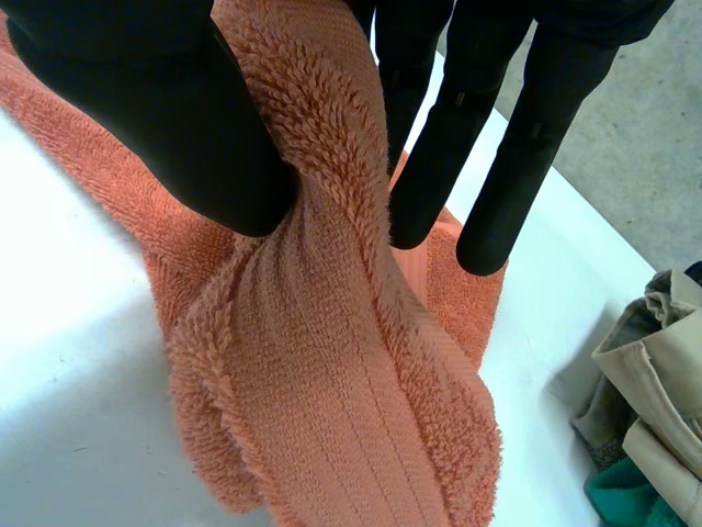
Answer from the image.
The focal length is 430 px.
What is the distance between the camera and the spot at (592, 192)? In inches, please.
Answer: Roughly 24.2 in.
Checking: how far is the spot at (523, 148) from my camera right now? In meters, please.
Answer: Roughly 0.117 m.
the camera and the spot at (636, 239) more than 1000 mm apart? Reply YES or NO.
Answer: NO.
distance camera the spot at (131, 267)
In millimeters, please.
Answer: Roughly 168 mm.
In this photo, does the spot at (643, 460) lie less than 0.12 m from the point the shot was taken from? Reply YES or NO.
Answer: NO.
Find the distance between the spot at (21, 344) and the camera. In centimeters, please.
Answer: Roughly 13.6 cm.
